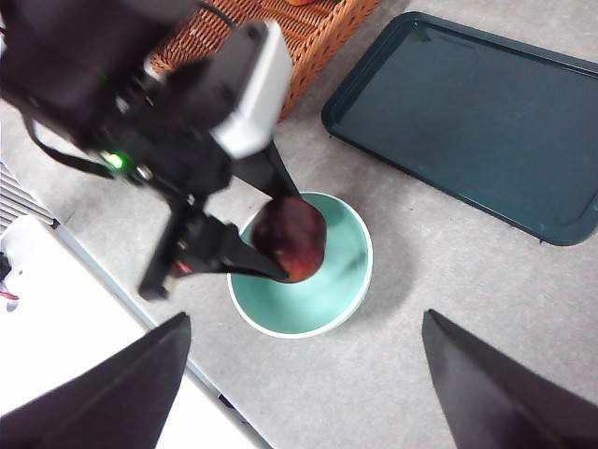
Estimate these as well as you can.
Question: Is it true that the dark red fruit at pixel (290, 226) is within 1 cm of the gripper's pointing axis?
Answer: No

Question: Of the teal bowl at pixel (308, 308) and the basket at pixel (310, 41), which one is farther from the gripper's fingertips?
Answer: basket

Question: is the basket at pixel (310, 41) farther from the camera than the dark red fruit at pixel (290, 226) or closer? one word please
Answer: farther

